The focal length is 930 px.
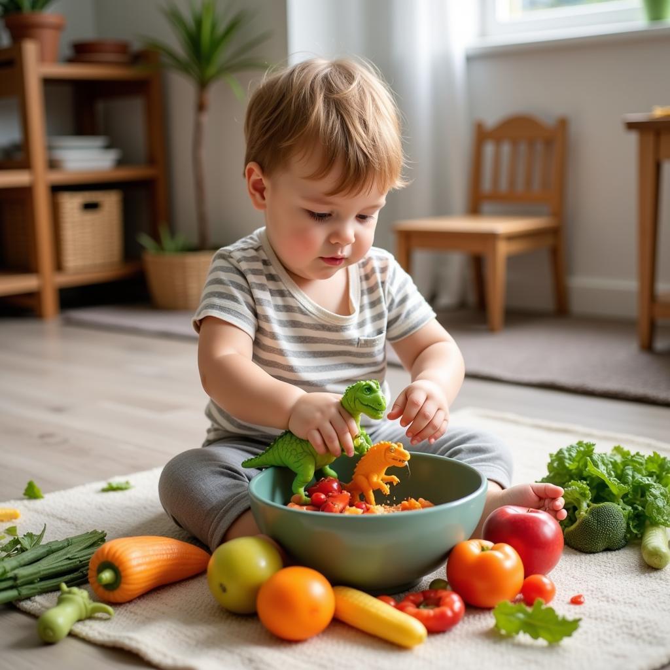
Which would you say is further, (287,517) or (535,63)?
(535,63)

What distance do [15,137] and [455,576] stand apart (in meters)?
3.04

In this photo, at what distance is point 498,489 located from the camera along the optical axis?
3.77 feet

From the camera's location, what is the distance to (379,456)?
1.03 m

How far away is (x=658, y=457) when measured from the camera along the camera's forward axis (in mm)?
1203

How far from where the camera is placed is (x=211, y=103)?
3.39 metres

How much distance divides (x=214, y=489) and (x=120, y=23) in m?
3.01

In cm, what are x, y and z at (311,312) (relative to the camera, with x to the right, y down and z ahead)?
(-3, -3, 123)

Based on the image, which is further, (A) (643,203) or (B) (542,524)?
(A) (643,203)

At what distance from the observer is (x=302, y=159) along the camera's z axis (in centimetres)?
110

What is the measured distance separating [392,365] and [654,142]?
0.83 metres

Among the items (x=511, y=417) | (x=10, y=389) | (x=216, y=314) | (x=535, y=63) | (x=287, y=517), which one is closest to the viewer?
(x=287, y=517)

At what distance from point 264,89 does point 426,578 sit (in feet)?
2.07

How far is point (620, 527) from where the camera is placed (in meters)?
1.11

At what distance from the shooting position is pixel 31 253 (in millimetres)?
3125

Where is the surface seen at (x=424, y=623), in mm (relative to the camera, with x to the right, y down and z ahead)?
(87, 279, 897)

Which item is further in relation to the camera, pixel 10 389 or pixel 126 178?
pixel 126 178

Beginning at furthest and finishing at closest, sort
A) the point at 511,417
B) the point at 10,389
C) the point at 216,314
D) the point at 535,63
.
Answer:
the point at 535,63
the point at 10,389
the point at 511,417
the point at 216,314

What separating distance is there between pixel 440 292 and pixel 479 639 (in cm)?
235

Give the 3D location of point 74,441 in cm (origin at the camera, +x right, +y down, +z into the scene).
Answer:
(-47, 19, 166)

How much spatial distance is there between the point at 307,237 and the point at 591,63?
2023 mm

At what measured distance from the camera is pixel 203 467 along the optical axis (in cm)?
115

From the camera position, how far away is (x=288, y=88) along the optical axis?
1140 millimetres
